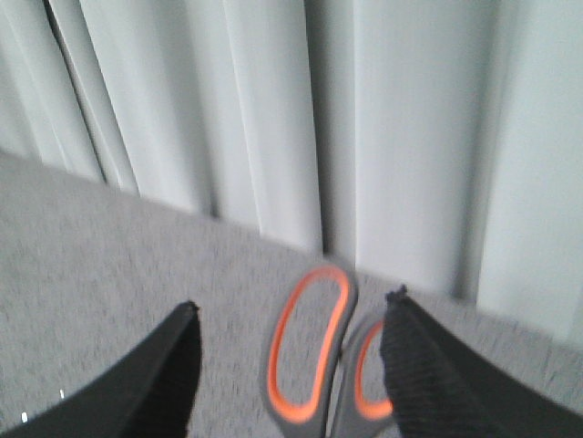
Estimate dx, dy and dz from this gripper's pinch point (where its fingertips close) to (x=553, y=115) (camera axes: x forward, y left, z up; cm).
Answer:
(17.5, -16.7, 9.3)

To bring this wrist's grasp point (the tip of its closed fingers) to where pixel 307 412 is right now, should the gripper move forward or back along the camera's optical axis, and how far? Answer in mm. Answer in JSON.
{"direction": "forward", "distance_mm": 79}

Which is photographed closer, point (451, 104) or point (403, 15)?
point (403, 15)

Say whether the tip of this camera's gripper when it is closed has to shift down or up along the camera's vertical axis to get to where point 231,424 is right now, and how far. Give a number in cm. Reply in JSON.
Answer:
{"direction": "down", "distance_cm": 11.7}

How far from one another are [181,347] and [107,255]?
0.43 metres

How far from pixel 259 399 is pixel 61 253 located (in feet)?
0.95

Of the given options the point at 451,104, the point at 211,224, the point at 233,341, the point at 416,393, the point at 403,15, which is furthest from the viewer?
the point at 211,224

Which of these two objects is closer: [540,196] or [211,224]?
[540,196]

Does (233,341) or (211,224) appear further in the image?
(211,224)

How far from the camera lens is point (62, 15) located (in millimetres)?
479

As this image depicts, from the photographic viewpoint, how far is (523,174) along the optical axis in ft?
1.06

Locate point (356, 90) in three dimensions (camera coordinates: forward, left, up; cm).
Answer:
(34.3, -4.7, 9.1)

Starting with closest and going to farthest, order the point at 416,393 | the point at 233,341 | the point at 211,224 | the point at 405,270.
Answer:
the point at 416,393, the point at 233,341, the point at 405,270, the point at 211,224

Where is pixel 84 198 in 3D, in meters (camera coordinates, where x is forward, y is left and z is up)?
(0.582, 0.273, 0.014)

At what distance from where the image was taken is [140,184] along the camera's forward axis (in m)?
0.57

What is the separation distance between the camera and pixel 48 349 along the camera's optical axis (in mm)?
373

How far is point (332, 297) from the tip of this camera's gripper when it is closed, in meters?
0.30

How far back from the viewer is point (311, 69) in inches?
15.58

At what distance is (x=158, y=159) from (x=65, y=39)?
161 millimetres

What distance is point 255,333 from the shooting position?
14.91 inches

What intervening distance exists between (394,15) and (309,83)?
0.10 m

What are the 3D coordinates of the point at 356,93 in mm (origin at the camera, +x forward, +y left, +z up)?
(345, -48, 89)

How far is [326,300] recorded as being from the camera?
0.41 metres

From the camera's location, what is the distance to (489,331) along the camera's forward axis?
1.216ft

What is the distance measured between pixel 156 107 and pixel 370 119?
248mm

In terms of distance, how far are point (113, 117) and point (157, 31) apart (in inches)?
5.35

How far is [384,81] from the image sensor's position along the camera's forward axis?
33.4 cm
